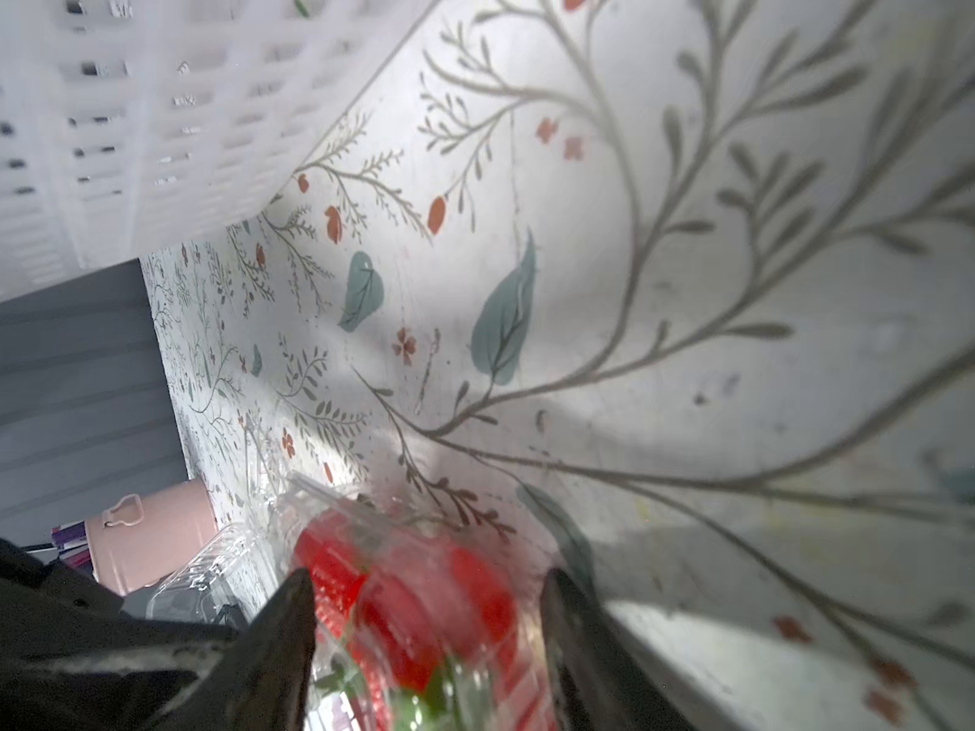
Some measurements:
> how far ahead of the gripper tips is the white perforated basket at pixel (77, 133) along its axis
Roughly 2.3 cm ahead of the tips.
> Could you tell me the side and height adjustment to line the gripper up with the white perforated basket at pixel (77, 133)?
It needs 6.7 cm to the left and 8.9 cm up.
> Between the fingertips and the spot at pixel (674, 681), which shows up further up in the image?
In the image, the fingertips appear further up.
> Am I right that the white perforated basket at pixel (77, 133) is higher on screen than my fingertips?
Yes.
